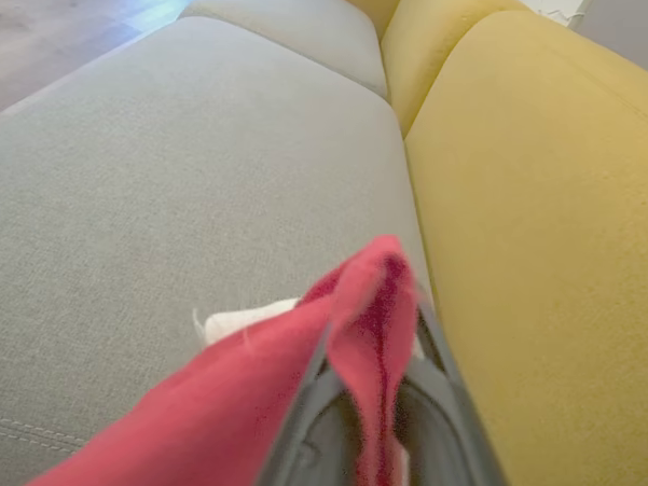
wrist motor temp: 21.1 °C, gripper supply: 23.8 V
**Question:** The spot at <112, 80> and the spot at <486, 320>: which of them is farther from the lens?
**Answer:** the spot at <112, 80>

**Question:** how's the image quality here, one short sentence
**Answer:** Well lit overall, but soft and a bit blurry around the gripper.

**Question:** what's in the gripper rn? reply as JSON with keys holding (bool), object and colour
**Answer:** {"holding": true, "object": "fabric", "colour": "pinkish red"}

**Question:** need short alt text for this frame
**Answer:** Gripper lifting cloth above a two-tone sofa

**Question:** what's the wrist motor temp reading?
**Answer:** 21.1 °C

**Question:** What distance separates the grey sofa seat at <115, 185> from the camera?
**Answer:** 545 mm

